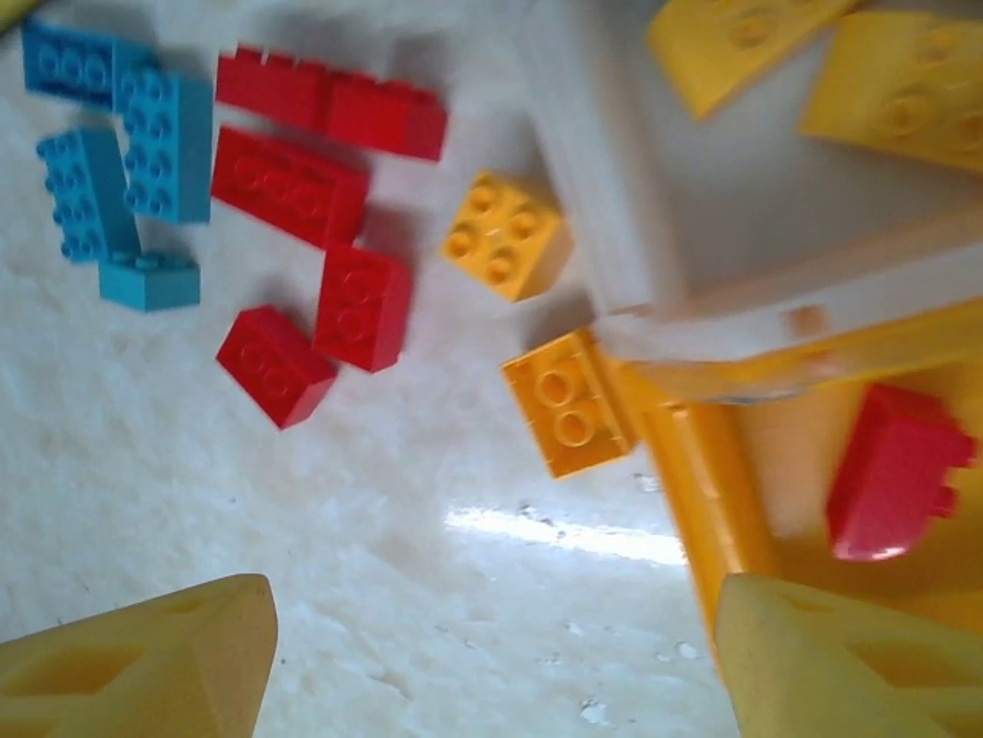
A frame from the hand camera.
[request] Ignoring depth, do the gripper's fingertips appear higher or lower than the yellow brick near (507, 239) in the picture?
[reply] Lower.
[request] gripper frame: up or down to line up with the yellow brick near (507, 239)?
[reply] Up.
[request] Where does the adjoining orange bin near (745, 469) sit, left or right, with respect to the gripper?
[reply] Right.
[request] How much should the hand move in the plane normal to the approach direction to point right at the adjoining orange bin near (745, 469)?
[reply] 8.8 cm right, 4.8 cm down.
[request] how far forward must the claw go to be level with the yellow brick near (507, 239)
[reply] 12.4 cm.
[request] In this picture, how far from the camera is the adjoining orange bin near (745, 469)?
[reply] 21.0 cm.
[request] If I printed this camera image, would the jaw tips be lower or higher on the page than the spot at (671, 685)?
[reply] Higher.
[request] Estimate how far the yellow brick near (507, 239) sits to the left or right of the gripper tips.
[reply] 0.5 cm right.
